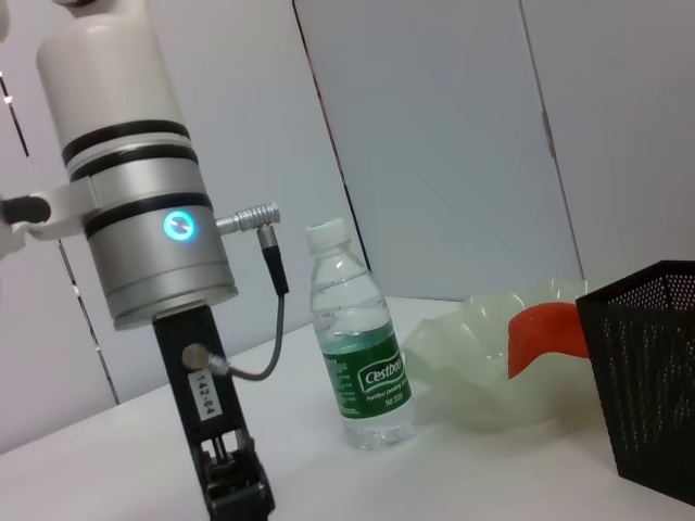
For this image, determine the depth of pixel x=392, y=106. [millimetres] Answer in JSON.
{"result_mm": 851}
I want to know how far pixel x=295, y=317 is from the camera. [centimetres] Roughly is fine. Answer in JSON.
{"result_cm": 98}
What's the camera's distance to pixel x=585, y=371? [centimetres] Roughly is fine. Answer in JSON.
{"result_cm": 43}
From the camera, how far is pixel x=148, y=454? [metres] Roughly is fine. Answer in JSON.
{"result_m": 0.64}
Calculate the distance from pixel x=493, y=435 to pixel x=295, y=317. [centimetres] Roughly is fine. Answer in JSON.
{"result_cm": 53}
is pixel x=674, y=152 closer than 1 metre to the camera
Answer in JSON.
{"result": true}
